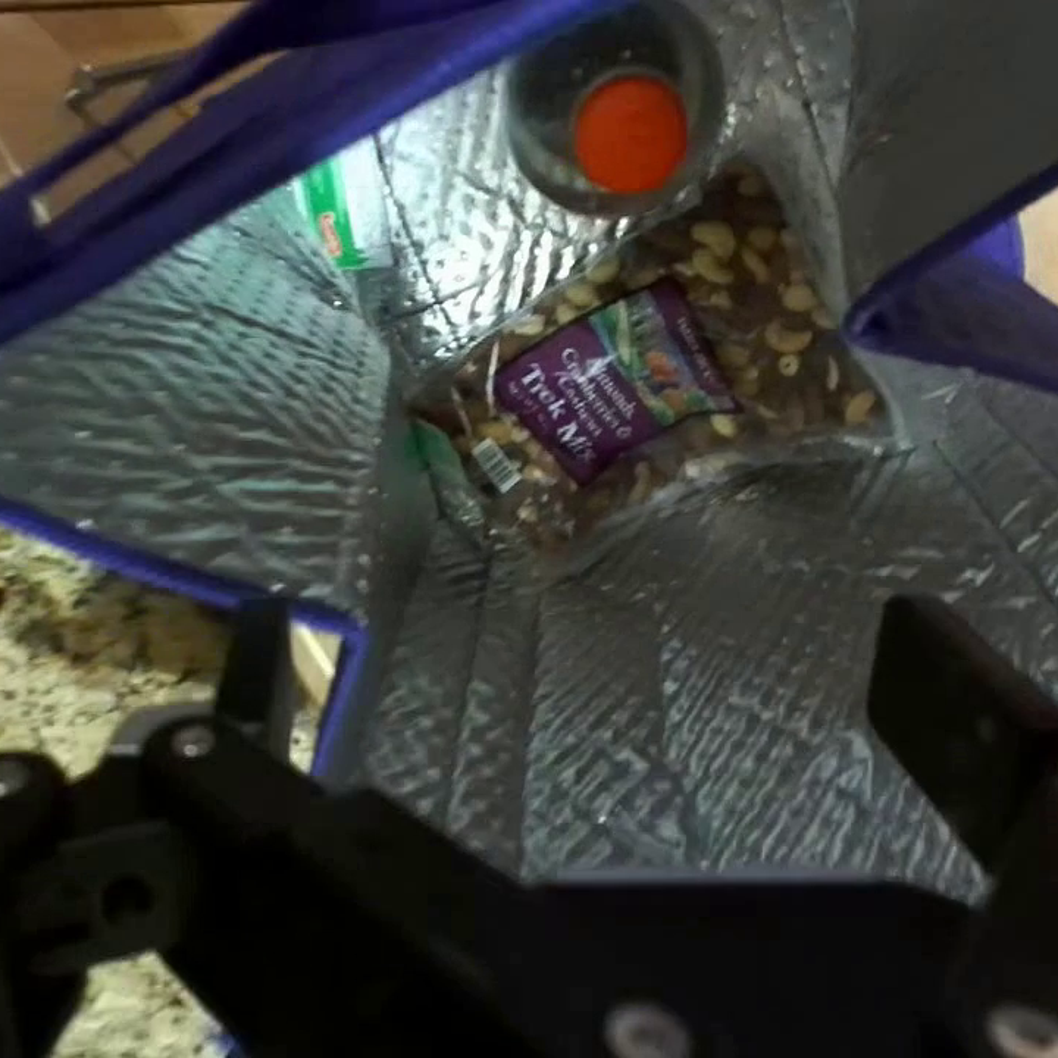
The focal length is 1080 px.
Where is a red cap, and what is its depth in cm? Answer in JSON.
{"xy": [634, 137], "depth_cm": 47.9}
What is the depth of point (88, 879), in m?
0.11
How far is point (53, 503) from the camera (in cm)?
22.8
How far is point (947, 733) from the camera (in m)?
0.14
